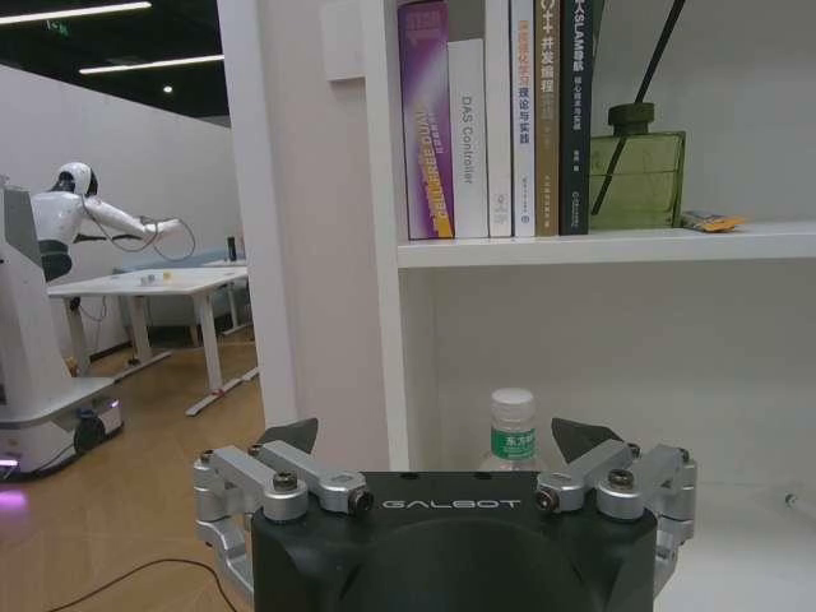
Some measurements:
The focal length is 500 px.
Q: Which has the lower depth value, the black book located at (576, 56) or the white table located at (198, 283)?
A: The black book.
